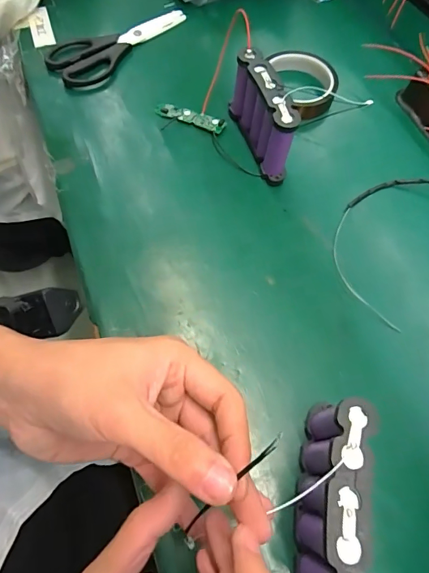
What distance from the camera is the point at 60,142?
41.8 centimetres

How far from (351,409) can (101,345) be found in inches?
6.02

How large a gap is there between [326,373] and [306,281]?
8.3cm

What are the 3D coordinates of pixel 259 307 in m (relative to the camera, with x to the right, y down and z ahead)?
(0.040, 0.016, 0.360)

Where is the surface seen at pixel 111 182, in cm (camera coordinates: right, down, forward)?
(-10.4, -10.6, 39.7)

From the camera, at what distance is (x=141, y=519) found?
213 millimetres

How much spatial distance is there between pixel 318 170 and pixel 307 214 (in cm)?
7.5

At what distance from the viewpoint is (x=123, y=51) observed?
1.579 ft

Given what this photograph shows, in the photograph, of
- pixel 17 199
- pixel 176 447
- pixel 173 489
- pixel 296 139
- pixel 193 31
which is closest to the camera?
pixel 176 447

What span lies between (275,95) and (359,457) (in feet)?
0.979

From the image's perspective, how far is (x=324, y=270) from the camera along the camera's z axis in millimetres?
373

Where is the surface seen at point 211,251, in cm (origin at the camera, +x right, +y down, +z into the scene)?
(-0.3, -3.4, 37.2)

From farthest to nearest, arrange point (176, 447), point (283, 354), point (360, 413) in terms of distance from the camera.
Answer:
point (283, 354), point (360, 413), point (176, 447)

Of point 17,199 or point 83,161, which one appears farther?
point 17,199

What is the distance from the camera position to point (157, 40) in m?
0.504

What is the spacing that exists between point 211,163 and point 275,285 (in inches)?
5.86

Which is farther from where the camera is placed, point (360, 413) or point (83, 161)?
point (83, 161)

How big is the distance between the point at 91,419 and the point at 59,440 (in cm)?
4.7

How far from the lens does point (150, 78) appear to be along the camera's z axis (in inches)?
18.70

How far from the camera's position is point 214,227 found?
38.0 cm

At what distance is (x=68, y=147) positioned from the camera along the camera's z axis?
1.363 feet

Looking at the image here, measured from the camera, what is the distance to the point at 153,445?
0.193 meters

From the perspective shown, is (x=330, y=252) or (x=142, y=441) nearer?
(x=142, y=441)
